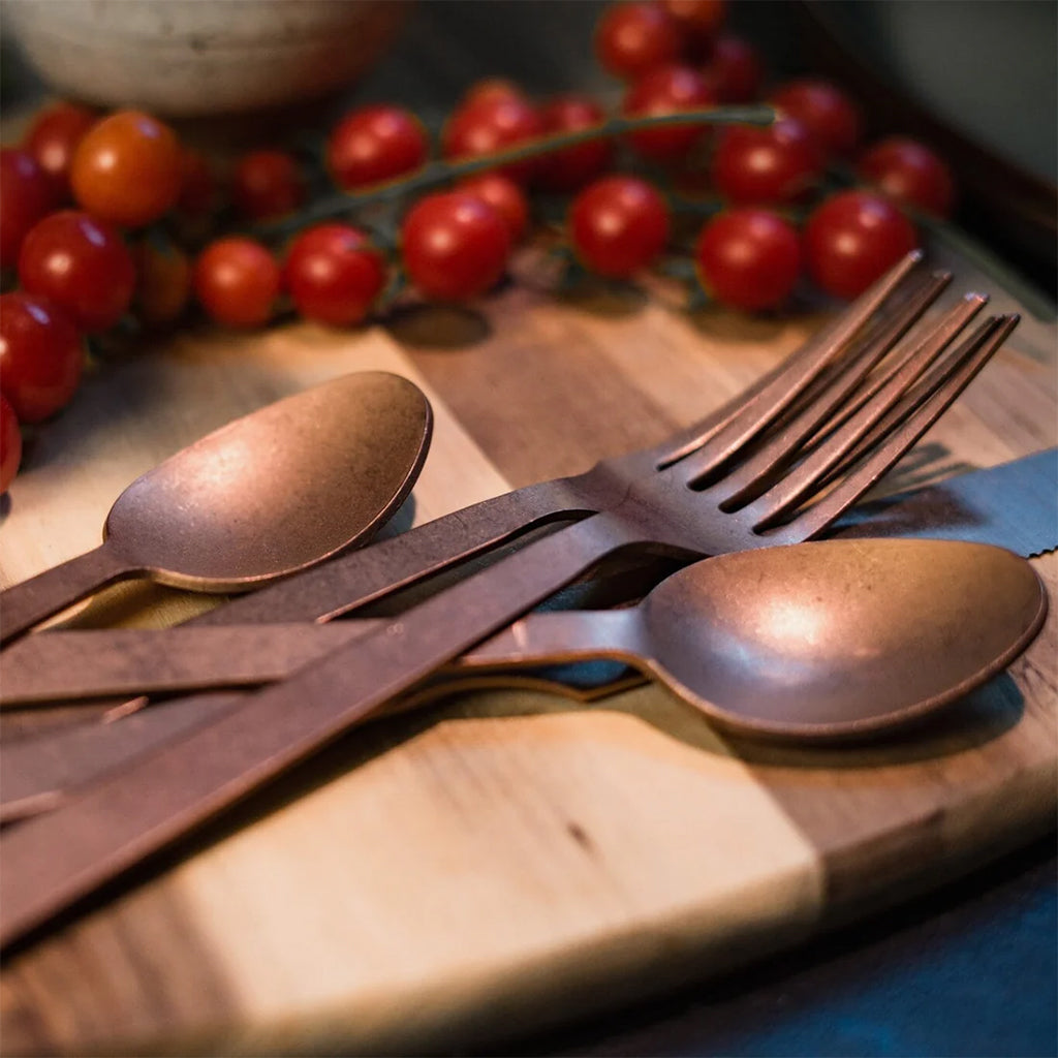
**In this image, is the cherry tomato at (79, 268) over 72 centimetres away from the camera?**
No.

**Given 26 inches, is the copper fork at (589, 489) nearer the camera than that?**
Yes.

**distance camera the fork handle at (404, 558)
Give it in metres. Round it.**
0.30 metres, roughly.

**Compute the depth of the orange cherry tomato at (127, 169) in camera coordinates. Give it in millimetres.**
368 millimetres, roughly.

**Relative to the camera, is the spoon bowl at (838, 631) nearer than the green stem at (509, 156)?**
Yes.

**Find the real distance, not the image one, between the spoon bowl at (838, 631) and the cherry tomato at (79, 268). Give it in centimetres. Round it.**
roughly 16 centimetres

